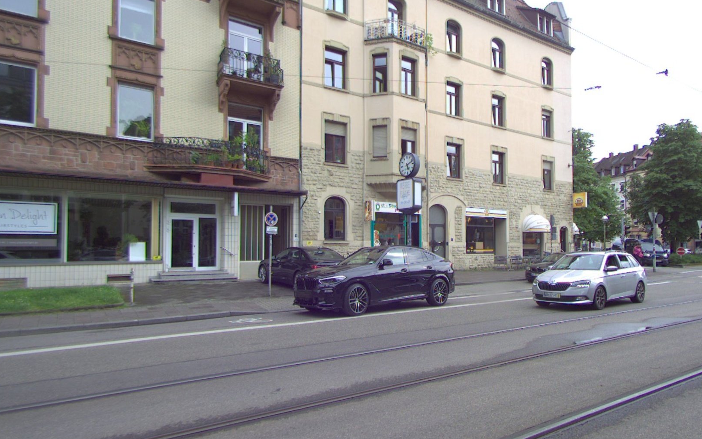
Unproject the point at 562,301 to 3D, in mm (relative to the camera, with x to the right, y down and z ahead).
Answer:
(5817, 2177, 11294)

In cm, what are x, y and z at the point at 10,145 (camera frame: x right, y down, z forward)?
(-1084, -224, 1442)

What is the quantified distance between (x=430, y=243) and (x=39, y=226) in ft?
56.1

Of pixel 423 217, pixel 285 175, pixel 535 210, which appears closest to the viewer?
pixel 285 175

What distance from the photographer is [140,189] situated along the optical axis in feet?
52.9

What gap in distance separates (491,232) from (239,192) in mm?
16438

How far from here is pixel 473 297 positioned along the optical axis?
1313cm

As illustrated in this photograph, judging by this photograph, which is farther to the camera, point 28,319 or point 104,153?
point 104,153

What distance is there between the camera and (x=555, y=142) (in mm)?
29363

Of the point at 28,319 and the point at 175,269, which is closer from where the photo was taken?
the point at 28,319

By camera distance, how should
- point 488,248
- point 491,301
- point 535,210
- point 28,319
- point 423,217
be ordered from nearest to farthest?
point 28,319 < point 491,301 < point 423,217 < point 488,248 < point 535,210

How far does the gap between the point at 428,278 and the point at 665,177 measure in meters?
38.3

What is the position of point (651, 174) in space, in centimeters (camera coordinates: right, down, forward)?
(2830, -405, 3854)

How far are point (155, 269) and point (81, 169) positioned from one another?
4084 millimetres

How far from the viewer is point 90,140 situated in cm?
1545

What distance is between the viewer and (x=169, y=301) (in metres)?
11.3

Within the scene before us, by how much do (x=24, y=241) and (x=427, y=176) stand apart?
17.4 metres

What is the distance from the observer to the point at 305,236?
19474 mm

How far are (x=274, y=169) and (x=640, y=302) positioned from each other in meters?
14.3

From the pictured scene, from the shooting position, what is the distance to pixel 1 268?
14132mm

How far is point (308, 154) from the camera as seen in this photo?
19658 mm

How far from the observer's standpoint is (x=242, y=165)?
60.6 feet

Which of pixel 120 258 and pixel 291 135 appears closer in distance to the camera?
pixel 120 258
